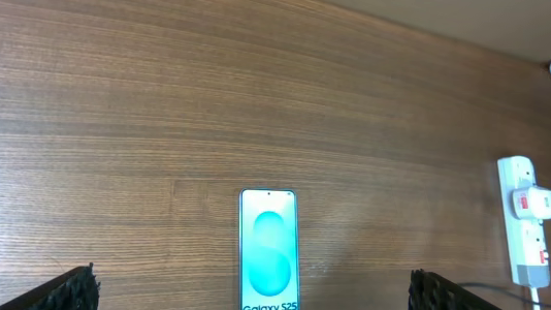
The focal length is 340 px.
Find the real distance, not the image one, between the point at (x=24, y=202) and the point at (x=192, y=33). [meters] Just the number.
0.264
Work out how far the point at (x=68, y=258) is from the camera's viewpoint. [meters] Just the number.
0.307
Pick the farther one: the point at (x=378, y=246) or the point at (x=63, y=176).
point at (x=378, y=246)
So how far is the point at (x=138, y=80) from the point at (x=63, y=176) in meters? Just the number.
0.132
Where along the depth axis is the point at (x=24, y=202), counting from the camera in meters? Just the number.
0.305
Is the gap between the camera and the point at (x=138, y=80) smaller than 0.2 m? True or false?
false
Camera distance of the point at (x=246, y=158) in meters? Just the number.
0.405
